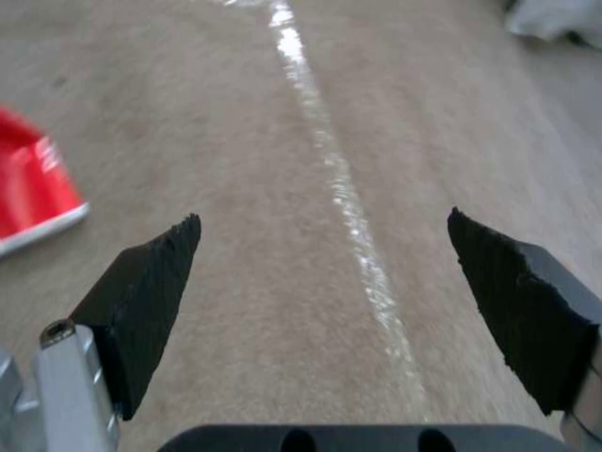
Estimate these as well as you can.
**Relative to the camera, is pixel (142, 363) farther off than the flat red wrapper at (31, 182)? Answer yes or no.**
No

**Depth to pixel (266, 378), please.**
Approximately 0.322 m

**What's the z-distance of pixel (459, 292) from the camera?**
Approximately 0.512 m

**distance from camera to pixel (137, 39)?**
Approximately 0.365 m

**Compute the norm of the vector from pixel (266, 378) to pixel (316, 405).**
Approximately 0.063 m

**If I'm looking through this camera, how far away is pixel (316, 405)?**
Approximately 0.339 m

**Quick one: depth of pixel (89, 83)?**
Approximately 0.324 m

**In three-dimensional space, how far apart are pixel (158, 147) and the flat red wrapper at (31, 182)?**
Approximately 0.114 m

